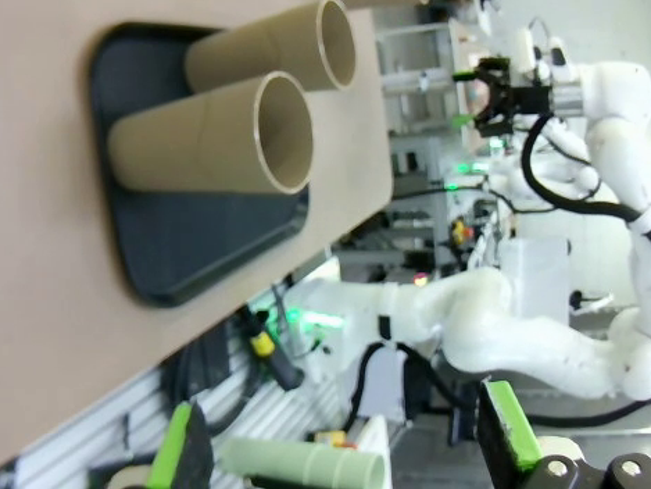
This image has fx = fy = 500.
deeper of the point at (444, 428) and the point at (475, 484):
the point at (444, 428)
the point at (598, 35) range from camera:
13.4 ft
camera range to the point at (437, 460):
12.6 ft
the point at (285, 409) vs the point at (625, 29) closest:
the point at (285, 409)
